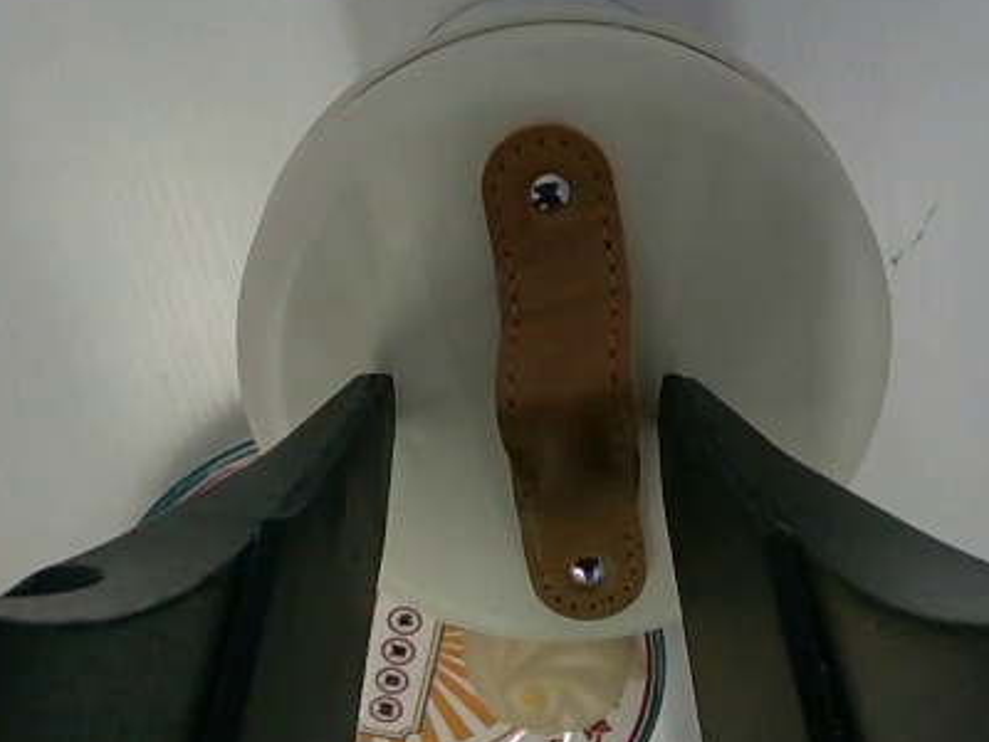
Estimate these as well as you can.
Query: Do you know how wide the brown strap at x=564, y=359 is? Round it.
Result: 0.02 m
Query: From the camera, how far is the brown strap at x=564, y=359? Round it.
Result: 0.14 m
